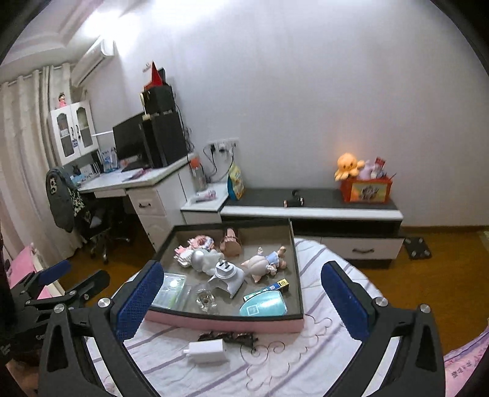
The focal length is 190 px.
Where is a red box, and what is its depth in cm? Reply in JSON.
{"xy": [355, 191], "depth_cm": 101.0}
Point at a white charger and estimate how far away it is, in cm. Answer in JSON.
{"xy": [202, 352], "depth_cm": 19.8}
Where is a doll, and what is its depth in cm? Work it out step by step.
Position in the image: (259, 265)
Edge pixels: (251, 274), (284, 246)
Apparent span = sqrt((284 - 251)^2 + (274 - 246)^2) = 43 px
Actual span ≈ 8.0 cm
Distance from the camera = focal length * actual span / apparent span = 190 * 8.0 / 43 = 35.3 cm
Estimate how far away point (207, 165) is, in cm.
146.7
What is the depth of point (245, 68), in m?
1.011
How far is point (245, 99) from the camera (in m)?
1.132
